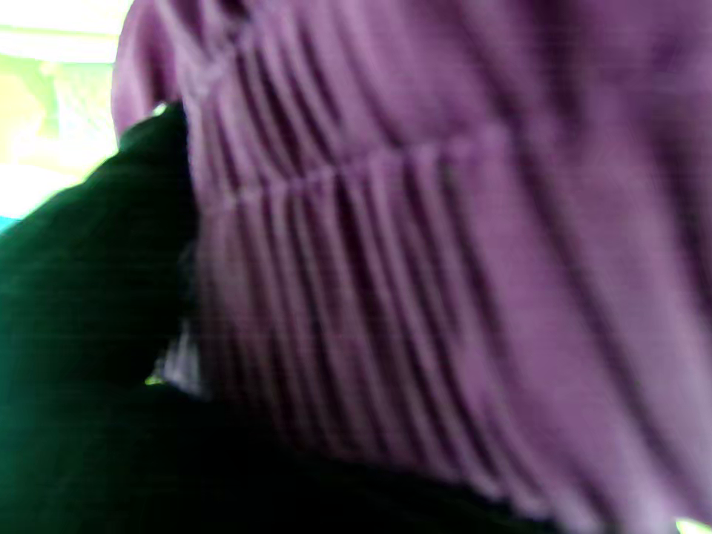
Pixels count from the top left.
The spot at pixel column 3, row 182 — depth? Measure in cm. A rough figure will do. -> 56 cm
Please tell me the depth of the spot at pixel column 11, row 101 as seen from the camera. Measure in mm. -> 578 mm
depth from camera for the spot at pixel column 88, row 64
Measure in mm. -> 605 mm
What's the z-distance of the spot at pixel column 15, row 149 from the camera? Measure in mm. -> 568 mm
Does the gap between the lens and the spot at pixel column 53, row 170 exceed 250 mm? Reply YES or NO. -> YES
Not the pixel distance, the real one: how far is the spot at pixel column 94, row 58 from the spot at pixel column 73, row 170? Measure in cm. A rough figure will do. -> 18 cm
